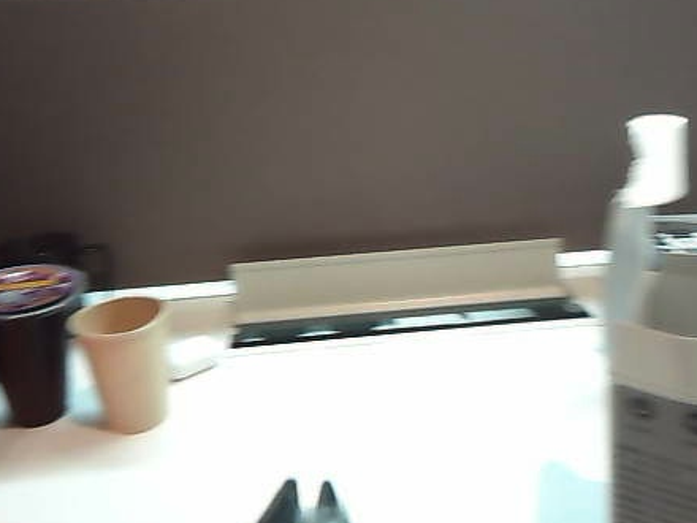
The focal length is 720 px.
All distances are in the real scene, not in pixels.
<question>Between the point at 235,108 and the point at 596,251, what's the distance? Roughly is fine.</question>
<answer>roughly 45 cm</answer>
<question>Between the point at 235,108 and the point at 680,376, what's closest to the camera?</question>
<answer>the point at 680,376</answer>
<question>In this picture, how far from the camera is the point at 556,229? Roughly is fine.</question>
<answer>roughly 83 cm</answer>
